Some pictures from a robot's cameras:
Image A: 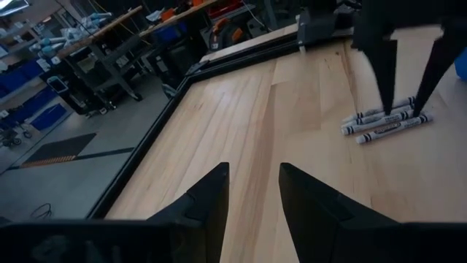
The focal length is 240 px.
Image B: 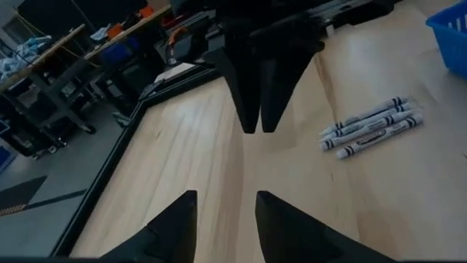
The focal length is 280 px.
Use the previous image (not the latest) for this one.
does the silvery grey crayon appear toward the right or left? right
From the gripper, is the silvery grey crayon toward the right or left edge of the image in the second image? right
